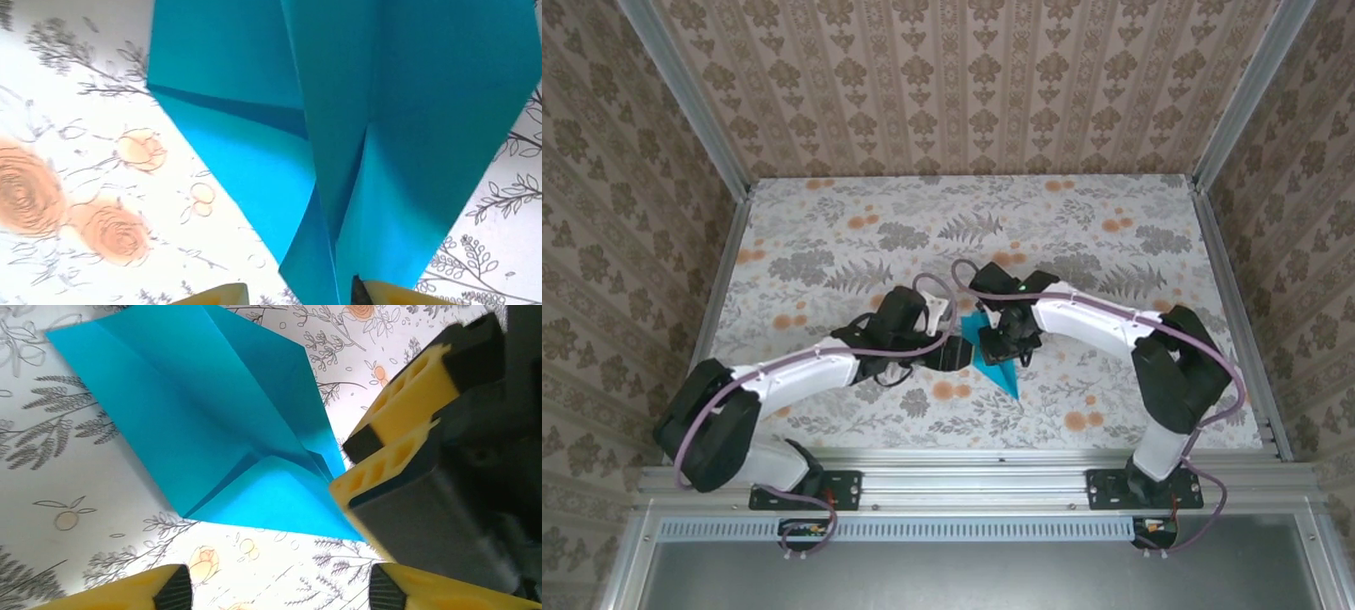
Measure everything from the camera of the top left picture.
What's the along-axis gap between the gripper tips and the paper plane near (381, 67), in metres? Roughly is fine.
I'd say 0.04 m.

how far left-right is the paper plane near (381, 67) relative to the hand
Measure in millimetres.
Approximately 20 mm right.

